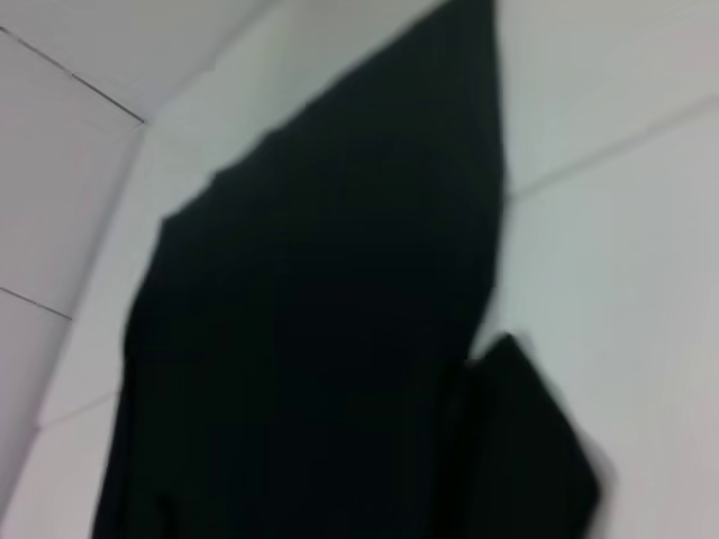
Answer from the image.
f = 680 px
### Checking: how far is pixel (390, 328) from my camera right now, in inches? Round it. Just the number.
18

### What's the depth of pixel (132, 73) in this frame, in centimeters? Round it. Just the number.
112

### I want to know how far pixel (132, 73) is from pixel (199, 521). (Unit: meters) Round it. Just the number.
0.83

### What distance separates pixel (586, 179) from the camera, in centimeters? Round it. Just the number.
40

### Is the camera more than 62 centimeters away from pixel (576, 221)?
No.

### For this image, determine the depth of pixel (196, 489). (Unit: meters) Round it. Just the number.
0.54

